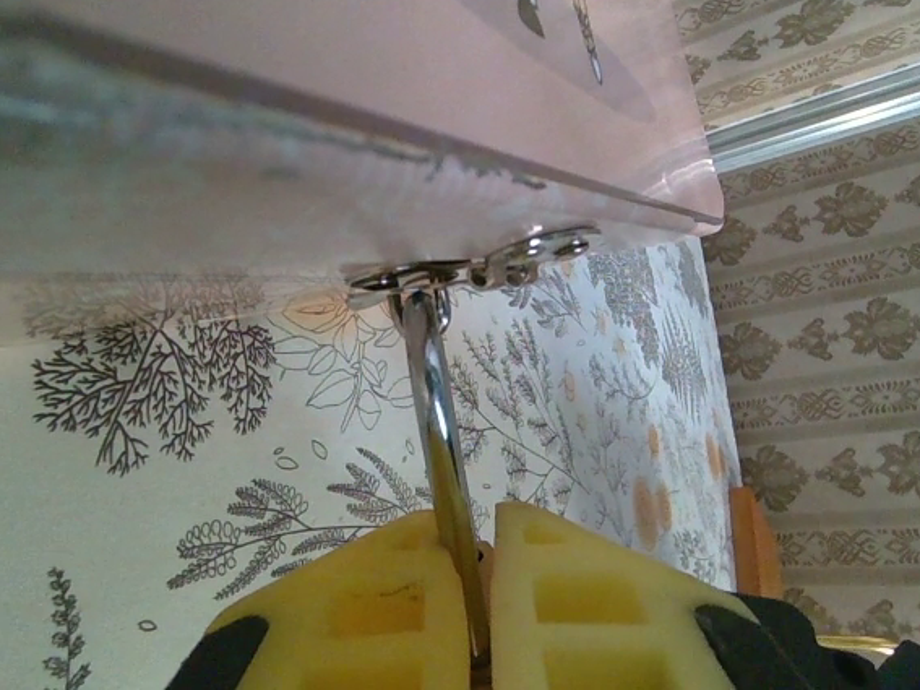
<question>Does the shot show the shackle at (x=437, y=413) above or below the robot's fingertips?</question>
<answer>Above.</answer>
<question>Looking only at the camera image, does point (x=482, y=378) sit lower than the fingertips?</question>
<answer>No.</answer>
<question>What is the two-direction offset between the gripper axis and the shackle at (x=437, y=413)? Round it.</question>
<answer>Left by 1 cm, up by 3 cm.</answer>
